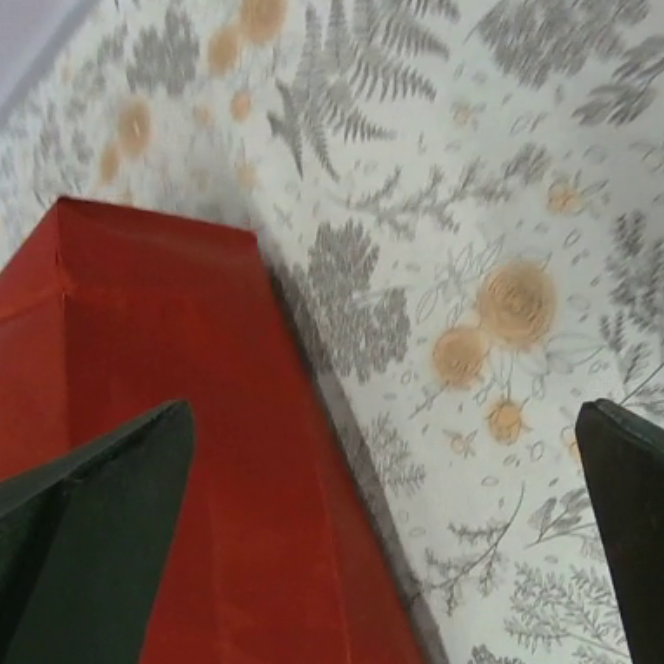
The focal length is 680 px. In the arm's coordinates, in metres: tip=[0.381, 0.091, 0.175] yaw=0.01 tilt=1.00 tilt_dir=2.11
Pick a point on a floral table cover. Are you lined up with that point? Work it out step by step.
Floral table cover: pixel (527, 143)
Spot straight below the gripper: (641, 354)
Offset right in the image: about -0.051 m
Offset up in the image: about 0.093 m
Image right, in the arm's axes = (cos(yaw), sin(yaw)) = (cos(0.01), sin(0.01)) = (1.000, 0.010)
Image up, in the arm's axes = (-sin(yaw), cos(yaw)) = (-0.010, 1.000)
Move = offset right * image right + offset up * image up = -0.051 * (1.000, 0.010) + 0.093 * (-0.010, 1.000) = (-0.052, 0.092) m
Goal = tip + move = (0.381, 0.091) + (-0.052, 0.092) = (0.329, 0.183) m
Length of the move = sqrt((-0.052)^2 + 0.092^2) = 0.106 m
Lined up (within 0.02 m)? 0.106 >= 0.02, so no
